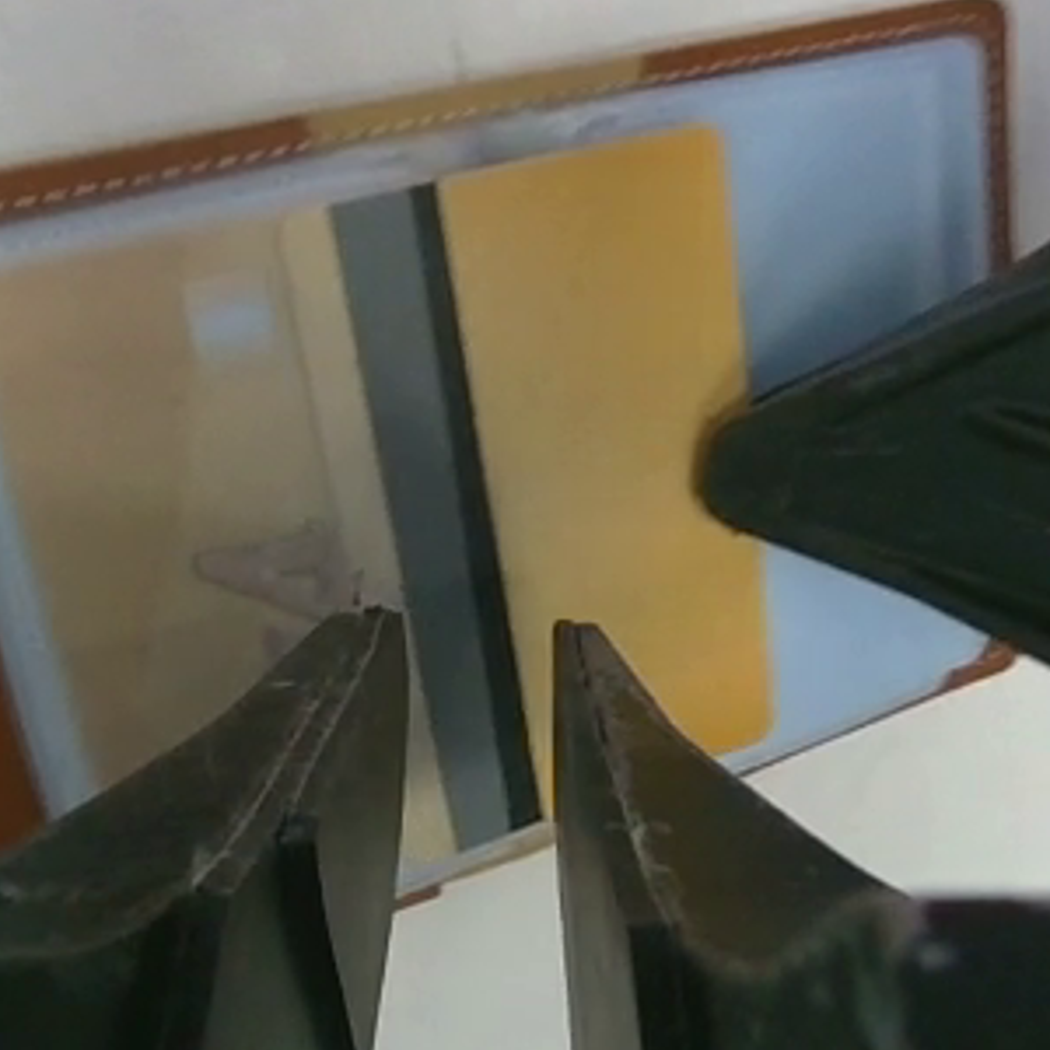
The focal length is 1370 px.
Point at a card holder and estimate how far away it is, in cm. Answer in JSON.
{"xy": [145, 404], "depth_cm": 15.0}
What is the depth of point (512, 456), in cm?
16.6
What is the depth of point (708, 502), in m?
0.18
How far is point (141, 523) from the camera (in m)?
0.15
